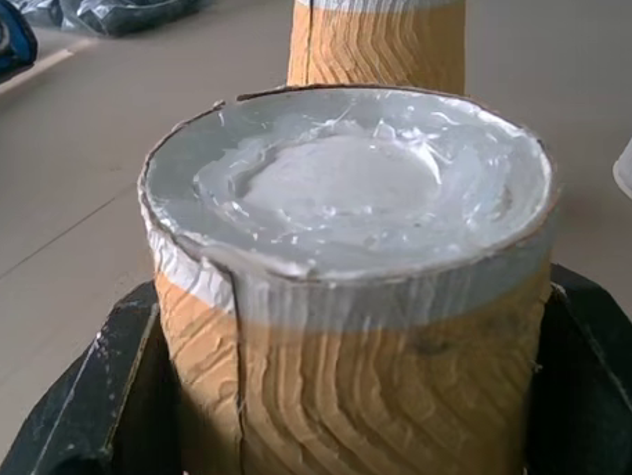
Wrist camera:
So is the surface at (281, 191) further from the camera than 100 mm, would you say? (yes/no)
no
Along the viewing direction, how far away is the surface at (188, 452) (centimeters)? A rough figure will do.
7 cm
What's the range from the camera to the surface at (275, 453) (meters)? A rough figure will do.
0.06 m
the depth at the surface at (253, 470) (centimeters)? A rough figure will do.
6 cm
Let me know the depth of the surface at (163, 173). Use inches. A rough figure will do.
3 in
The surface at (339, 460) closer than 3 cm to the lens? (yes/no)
no
